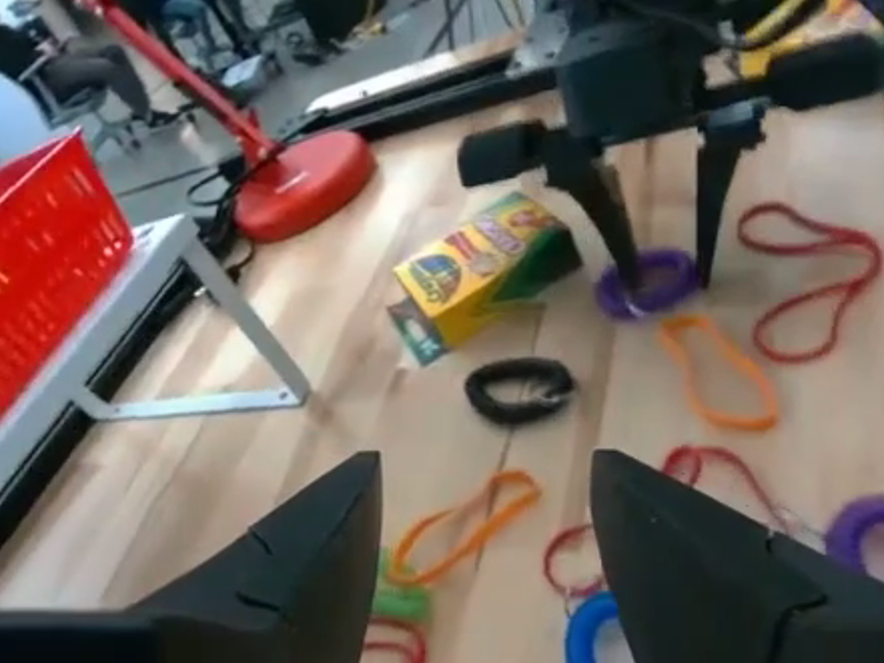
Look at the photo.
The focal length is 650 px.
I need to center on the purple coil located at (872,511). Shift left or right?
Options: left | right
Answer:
right
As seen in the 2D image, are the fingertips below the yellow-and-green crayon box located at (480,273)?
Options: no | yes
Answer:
yes
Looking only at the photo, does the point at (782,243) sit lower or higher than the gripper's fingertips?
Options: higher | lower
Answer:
higher
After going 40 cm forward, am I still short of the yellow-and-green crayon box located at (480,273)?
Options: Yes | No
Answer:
No
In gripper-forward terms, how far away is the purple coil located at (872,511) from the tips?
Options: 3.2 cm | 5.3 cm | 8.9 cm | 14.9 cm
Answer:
8.9 cm
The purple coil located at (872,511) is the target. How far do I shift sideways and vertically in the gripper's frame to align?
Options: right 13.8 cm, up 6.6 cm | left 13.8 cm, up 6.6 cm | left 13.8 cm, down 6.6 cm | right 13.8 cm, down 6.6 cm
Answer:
right 13.8 cm, down 6.6 cm
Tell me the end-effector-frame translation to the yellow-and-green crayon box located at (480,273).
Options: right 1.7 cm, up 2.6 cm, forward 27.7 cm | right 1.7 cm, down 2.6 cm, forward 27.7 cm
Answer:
right 1.7 cm, down 2.6 cm, forward 27.7 cm
